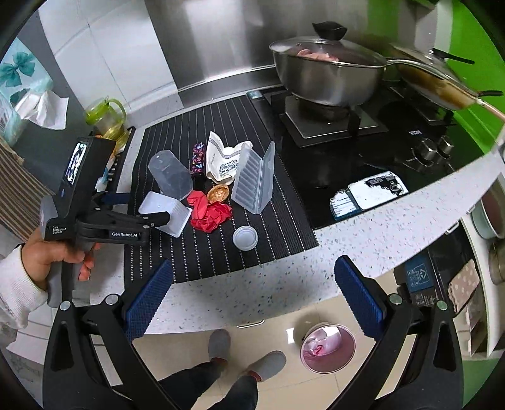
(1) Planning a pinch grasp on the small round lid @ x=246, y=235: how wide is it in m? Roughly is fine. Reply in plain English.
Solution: Roughly 0.03 meters.
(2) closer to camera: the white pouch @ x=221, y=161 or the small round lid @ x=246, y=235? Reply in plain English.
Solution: The small round lid is the nearer one.
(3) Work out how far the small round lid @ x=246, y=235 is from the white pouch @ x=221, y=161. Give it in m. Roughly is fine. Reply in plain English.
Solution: My estimate is 0.14 meters.
